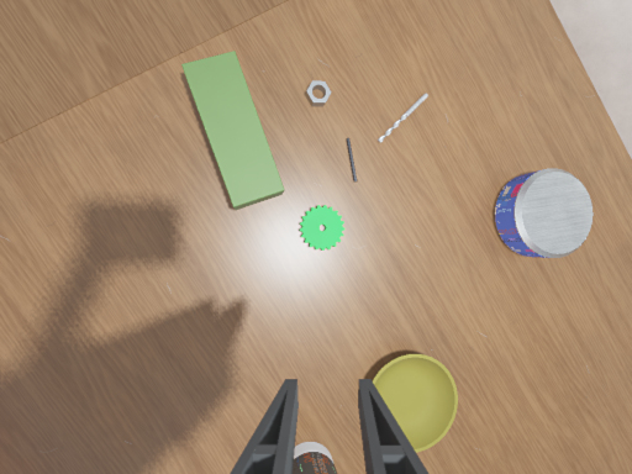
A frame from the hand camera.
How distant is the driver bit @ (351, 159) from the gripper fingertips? 25.4 cm
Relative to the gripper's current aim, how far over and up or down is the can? right: 20.1 cm, up: 0.9 cm
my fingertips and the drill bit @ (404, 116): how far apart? 29.4 cm
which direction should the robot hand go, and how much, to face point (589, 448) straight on right: 28.1 cm, down: 24.1 cm
